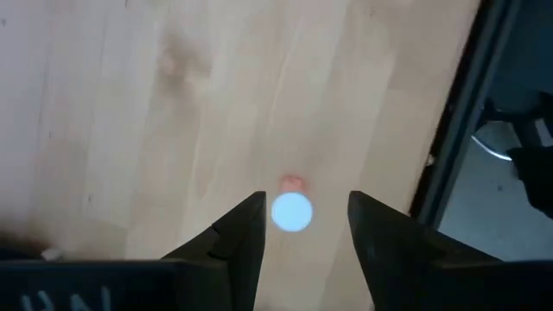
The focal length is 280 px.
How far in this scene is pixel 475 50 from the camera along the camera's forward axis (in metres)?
0.212

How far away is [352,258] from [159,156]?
18.9 cm

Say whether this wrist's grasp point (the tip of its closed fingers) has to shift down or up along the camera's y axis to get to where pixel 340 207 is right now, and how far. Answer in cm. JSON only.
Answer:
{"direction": "down", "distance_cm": 2.3}

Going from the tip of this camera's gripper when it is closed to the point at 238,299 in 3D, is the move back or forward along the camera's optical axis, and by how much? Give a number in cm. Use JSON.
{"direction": "back", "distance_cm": 4.4}

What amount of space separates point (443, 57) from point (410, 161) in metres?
0.084

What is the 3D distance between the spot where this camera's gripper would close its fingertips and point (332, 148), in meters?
0.128

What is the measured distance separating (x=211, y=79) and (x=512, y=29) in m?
0.233

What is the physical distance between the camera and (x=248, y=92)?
0.739 ft

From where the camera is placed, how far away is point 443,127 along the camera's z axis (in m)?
0.224

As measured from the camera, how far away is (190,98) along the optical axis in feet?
0.746

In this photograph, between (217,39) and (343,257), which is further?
(343,257)

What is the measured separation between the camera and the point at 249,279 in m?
0.077

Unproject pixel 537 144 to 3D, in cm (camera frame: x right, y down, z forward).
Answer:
(20.8, -1.1, 22.3)

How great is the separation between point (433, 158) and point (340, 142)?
78 mm

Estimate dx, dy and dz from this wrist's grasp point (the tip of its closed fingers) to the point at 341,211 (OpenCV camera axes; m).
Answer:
(0.043, 0.026, 0.129)

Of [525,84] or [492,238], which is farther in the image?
[492,238]

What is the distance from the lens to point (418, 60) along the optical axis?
0.216 metres

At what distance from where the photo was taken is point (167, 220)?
24.5 centimetres

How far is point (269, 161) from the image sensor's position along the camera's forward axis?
23.4cm

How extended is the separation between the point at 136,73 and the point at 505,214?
0.327 m

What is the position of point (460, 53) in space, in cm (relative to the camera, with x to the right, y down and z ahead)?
(14.1, -8.2, 21.4)

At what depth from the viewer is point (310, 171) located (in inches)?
9.20

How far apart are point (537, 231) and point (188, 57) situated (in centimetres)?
32.4

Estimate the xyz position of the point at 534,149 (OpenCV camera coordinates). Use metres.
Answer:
(0.206, -0.008, 0.223)

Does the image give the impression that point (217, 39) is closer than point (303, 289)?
Yes
